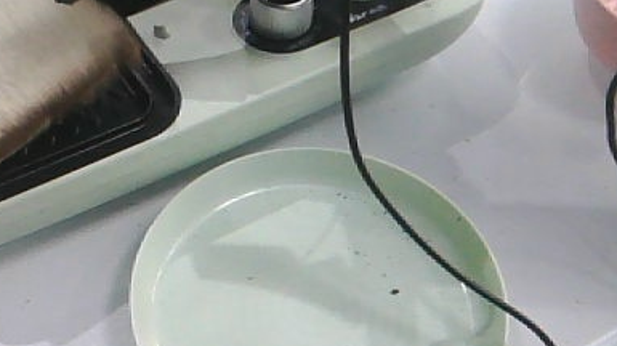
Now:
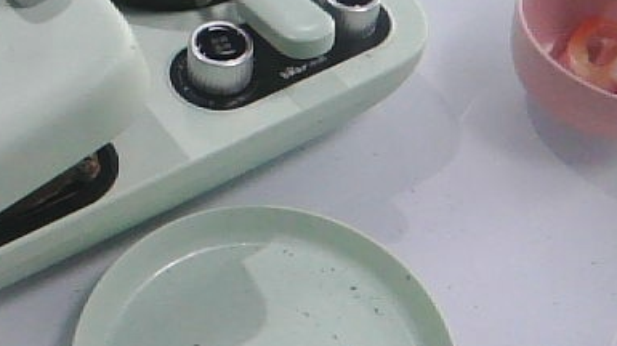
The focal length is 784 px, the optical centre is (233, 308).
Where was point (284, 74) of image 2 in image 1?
[344, 20]
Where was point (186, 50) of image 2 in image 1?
out of view
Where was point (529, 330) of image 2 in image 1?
[580, 276]
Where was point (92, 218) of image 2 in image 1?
[152, 153]
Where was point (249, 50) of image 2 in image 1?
out of view
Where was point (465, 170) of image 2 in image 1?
[522, 122]
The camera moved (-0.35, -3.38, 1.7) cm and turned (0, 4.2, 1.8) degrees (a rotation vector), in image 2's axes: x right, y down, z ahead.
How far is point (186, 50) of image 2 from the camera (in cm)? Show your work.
Same point in image 1: out of view, so can't triangulate
Estimated depth ≈ 40.1 cm
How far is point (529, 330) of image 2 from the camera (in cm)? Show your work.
Same point in image 1: (580, 276)
Lens distortion: small
With the camera's turn undone = (580, 276) rotated by (0, -4.2, -1.8) degrees = (512, 267)
Shift in y = 267 - 330 = -63 px
Pixels from centre = 267 - 308 = -41 px
Depth = (focal length · move down - pixels from centre · move ahead) / shift = (784 · (-3.38) - (-41) · 1.7) / (-63) = (-2649.92 - (-69.7)) / (-63) = -2580.22 / (-63) = 41.0 cm
